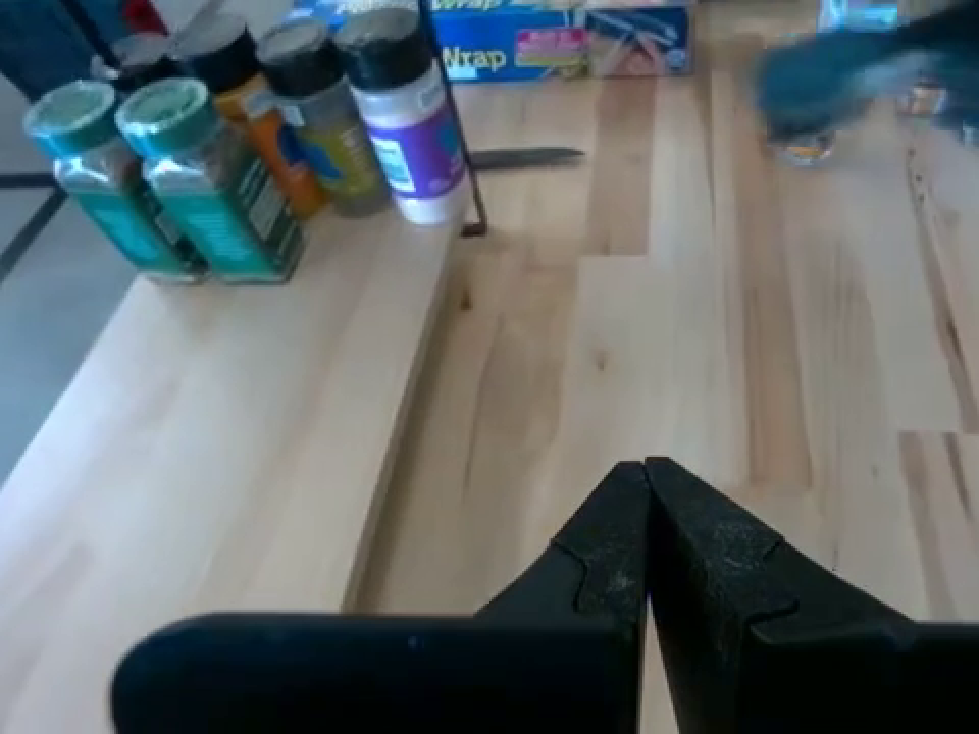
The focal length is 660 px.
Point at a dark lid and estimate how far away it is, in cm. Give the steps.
Position in the image: (382, 41)
Endpoints: (344, 61), (425, 34)
Size in the image = √((425 − 344)² + (61 − 34)²) = 85 px
Physical size ≈ 4.2 cm
Distance from the camera = focal length × physical size / size in the image = 660 × 4.2 / 85 = 32.6 cm
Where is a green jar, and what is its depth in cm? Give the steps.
Position in the image: (215, 186)
Endpoints: (172, 213), (256, 153)
Size in the image = √((256 − 172)² + (213 − 153)²) = 103 px
Physical size ≈ 5.3 cm
Distance from the camera = focal length × physical size / size in the image = 660 × 5.3 / 103 = 34.0 cm
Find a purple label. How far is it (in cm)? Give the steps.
Position in the image: (419, 149)
Endpoints: (381, 166), (460, 145)
Size in the image = √((460 − 381)² + (166 − 145)²) = 82 px
Physical size ≈ 4.5 cm
Distance from the camera = focal length × physical size / size in the image = 660 × 4.5 / 82 = 36.2 cm
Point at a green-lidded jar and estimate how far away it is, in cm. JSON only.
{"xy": [70, 125], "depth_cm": 31.1}
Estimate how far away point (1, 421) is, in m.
1.47
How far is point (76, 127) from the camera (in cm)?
31.0
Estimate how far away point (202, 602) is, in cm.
27.9
